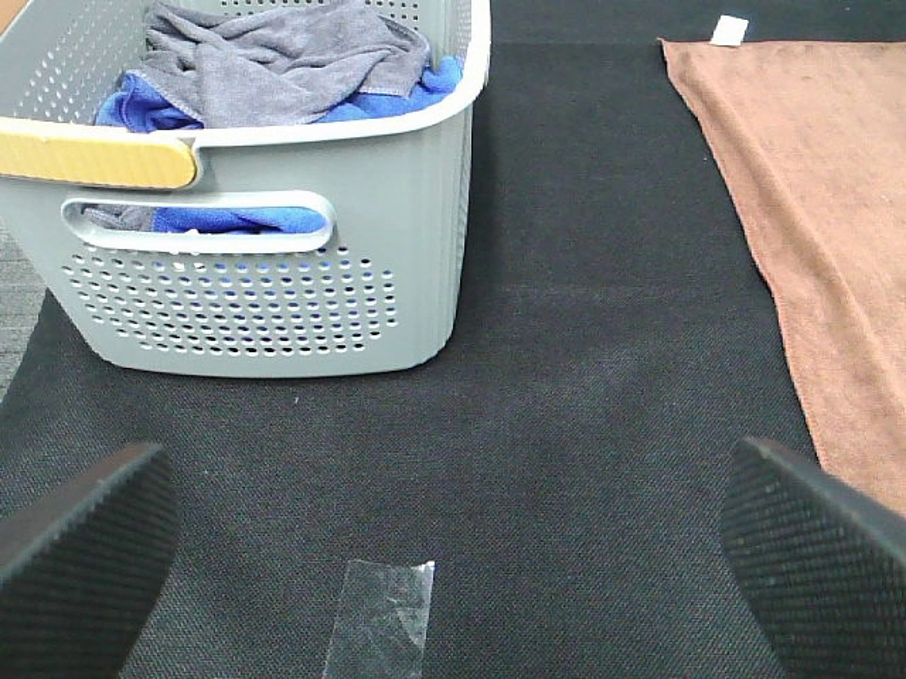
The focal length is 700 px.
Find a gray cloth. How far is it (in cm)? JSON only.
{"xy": [278, 67], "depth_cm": 55.3}
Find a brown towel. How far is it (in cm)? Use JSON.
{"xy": [803, 119], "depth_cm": 60.7}
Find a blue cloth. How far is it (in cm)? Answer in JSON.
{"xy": [139, 109], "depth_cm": 50.5}
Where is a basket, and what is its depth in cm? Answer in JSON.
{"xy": [357, 296], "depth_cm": 36.7}
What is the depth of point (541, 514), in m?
0.377
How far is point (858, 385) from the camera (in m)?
0.428
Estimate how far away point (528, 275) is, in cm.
49.1
